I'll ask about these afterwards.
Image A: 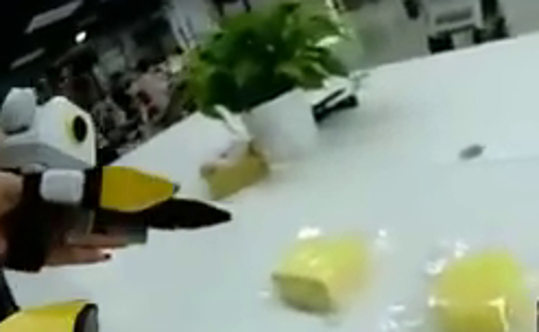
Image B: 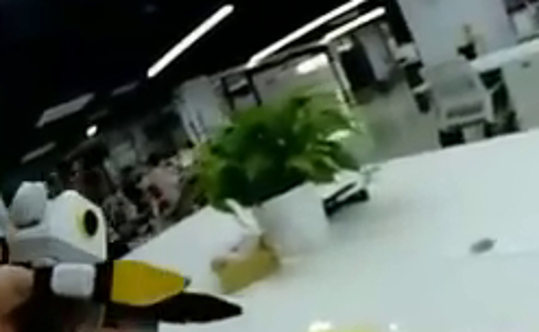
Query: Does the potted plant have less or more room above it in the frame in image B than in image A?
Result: More.
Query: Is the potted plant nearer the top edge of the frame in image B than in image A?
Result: No.
